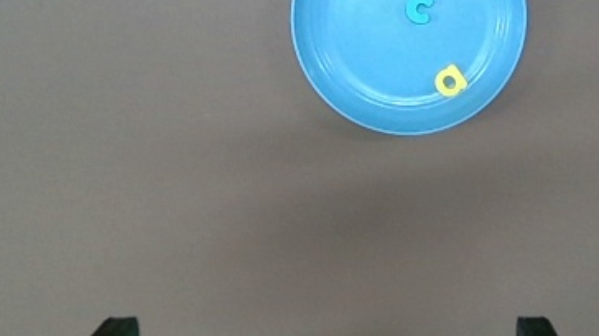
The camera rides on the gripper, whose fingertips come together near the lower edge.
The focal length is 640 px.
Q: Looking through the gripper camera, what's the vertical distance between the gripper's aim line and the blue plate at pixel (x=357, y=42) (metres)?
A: up by 0.069
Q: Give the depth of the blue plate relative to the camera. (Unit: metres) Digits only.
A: 0.556
